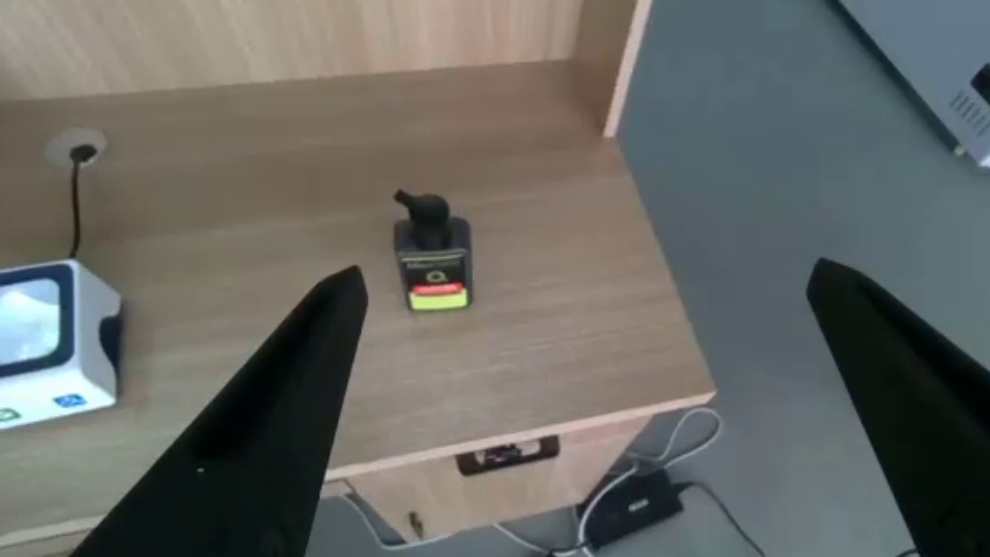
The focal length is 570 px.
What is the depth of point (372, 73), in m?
0.70
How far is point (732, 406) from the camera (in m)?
1.32
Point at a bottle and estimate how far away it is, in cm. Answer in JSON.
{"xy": [435, 233], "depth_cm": 45.1}
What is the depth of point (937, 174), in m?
1.77
